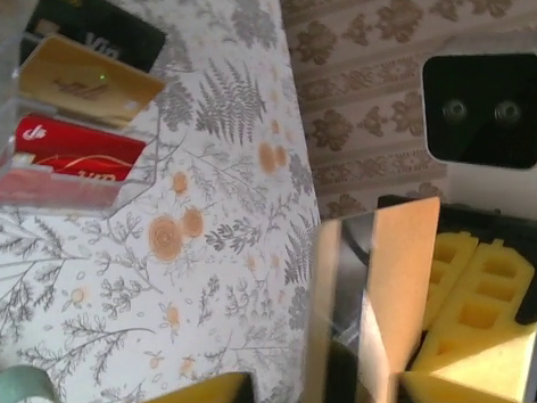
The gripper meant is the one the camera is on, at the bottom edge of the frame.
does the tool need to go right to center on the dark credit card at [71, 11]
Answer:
No.
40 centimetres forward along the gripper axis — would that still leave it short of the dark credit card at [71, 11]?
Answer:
No.
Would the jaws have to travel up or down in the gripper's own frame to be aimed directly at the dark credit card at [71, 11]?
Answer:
Up.
